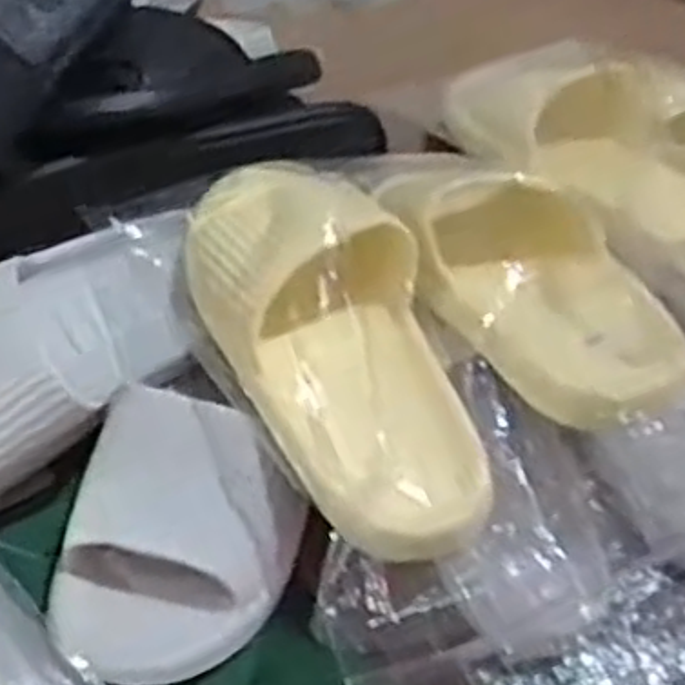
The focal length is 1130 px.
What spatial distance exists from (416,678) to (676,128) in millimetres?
410

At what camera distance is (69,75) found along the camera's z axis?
63.2 cm

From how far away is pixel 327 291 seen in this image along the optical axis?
0.552 metres

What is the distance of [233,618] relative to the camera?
54.9 centimetres

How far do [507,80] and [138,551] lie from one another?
37.1cm

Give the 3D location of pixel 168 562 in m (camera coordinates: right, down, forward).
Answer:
(-0.087, 0.110, 0.555)

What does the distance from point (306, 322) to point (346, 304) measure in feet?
0.079

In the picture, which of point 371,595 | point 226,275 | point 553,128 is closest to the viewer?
point 371,595

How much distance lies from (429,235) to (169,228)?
0.146 metres

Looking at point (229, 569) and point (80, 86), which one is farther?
point (80, 86)

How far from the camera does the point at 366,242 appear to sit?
56.8 cm

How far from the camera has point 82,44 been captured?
636mm

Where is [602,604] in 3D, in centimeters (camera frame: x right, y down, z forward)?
(13.0, 13.2, 58.0)

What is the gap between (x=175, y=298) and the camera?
0.630 metres

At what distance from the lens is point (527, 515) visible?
1.765ft

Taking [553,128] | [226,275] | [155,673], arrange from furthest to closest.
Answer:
[553,128] > [226,275] > [155,673]

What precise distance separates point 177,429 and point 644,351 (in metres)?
0.231

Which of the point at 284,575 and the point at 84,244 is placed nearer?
the point at 284,575

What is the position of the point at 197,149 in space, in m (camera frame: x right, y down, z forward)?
(-0.102, -0.135, 0.794)

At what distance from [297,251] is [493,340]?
0.109m

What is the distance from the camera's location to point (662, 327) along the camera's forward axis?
0.556m

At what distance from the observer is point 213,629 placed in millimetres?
546

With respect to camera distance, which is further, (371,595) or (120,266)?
(120,266)
